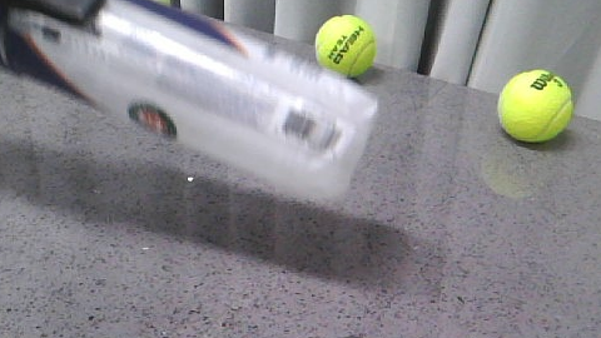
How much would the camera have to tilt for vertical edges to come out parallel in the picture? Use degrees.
31
